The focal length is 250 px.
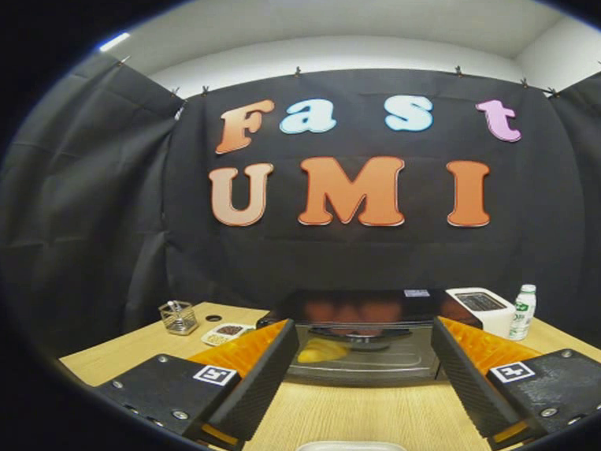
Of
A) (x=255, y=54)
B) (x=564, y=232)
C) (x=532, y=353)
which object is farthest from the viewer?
(x=255, y=54)

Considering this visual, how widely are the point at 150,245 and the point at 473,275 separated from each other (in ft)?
4.588

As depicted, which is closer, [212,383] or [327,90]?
[212,383]

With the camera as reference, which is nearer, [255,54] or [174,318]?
[174,318]

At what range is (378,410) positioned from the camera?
30.3cm

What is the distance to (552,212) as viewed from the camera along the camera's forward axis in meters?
0.617

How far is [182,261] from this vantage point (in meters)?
1.071

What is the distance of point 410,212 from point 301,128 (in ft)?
1.845

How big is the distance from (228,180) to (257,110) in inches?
14.83

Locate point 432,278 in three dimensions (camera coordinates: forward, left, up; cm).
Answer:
(76.9, -44.3, -21.4)

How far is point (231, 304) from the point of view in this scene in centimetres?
100.3

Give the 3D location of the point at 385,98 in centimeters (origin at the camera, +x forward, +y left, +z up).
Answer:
(84.1, -30.0, 58.2)

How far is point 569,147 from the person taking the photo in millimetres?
557

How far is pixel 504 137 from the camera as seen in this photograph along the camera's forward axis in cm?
70.0

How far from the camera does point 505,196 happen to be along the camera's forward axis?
69.3 centimetres

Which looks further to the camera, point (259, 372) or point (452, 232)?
point (452, 232)

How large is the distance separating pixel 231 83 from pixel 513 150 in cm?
161.1

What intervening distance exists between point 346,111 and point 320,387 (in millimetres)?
997

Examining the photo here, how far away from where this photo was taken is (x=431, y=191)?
0.779 metres

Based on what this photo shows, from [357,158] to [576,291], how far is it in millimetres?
1180

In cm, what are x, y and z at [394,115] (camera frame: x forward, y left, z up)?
(83.2, -33.0, 48.6)

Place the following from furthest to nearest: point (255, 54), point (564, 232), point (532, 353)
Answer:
point (255, 54), point (564, 232), point (532, 353)

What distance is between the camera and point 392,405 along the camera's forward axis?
0.307 m
